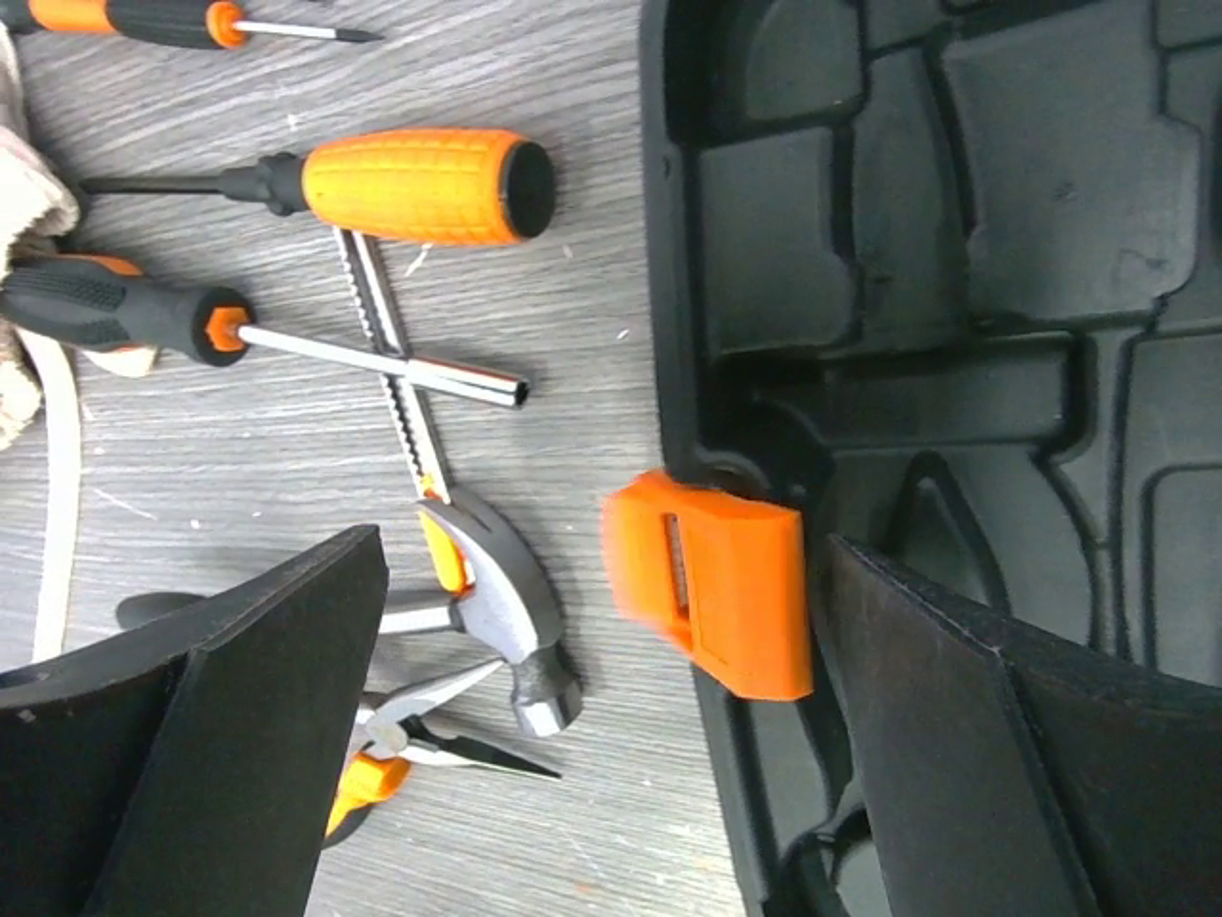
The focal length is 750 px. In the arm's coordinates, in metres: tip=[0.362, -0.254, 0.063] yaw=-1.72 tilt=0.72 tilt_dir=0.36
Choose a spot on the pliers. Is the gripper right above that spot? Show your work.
Pliers: at (401, 744)
Where the gripper would land: (617, 532)
Error right in the image ≈ -0.086 m
Error up in the image ≈ -0.098 m
Image right, in the arm's axes = (cos(yaw), sin(yaw)) = (cos(-1.72), sin(-1.72)) = (-0.149, -0.989)
Image up, in the arm's axes = (-sin(yaw), cos(yaw)) = (0.989, -0.149)
Move = error right · image right + error up · image up = -0.086 · (-0.149, -0.989) + (-0.098) · (0.989, -0.149) = (-0.084, 0.100) m
Target = tip + move = (0.362, -0.254) + (-0.084, 0.100) = (0.278, -0.154) m
Length of the move = √((-0.084)² + 0.100²) = 0.131 m
Lined up (within 0.02 m)? 0.131 ≥ 0.02, so no
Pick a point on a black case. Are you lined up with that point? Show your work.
Black case: at (936, 224)
Where the gripper would land: (617, 532)
Error right in the image ≈ 0.054 m
Error up in the image ≈ 0.063 m
Image right, in the arm's axes = (cos(yaw), sin(yaw)) = (cos(-1.72), sin(-1.72)) = (-0.149, -0.989)
Image up, in the arm's axes = (-sin(yaw), cos(yaw)) = (0.989, -0.149)
Move = error right · image right + error up · image up = 0.054 · (-0.149, -0.989) + 0.063 · (0.989, -0.149) = (0.054, -0.063) m
Target = tip + move = (0.362, -0.254) + (0.054, -0.063) = (0.416, -0.317) m
Length of the move = √(0.054² + (-0.063)²) = 0.083 m
Lined up (within 0.02 m)? 0.083 ≥ 0.02, so no
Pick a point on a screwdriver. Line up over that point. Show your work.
Screwdriver: at (86, 300)
Where the gripper would land: (617, 532)
Error right in the image ≈ -0.185 m
Error up in the image ≈ 0.041 m
Image right, in the arm's axes = (cos(yaw), sin(yaw)) = (cos(-1.72), sin(-1.72)) = (-0.149, -0.989)
Image up, in the arm's axes = (-sin(yaw), cos(yaw)) = (0.989, -0.149)
Move = error right · image right + error up · image up = -0.185 · (-0.149, -0.989) + 0.041 · (0.989, -0.149) = (0.068, 0.177) m
Target = tip + move = (0.362, -0.254) + (0.068, 0.177) = (0.430, -0.077) m
Length of the move = √(0.068² + 0.177²) = 0.190 m
Lined up before the move (within 0.02 m)? 0.190 ≥ 0.02, so no
